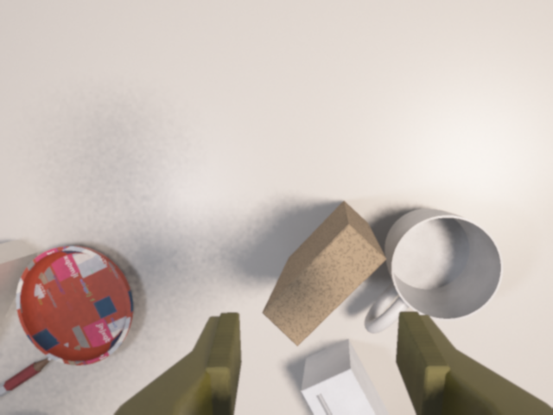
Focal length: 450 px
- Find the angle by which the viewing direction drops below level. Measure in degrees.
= 80
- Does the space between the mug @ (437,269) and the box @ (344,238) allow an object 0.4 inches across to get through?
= yes
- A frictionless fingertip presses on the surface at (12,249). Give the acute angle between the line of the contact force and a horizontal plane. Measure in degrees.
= 0
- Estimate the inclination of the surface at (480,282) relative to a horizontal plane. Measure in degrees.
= 89
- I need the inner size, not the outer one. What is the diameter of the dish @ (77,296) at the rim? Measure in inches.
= 3.9
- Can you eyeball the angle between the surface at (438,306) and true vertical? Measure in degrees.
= 1
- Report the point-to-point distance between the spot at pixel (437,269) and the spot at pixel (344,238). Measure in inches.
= 6.5
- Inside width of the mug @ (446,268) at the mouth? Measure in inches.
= 2.7
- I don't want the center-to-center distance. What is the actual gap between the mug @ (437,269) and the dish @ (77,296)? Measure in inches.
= 7.7
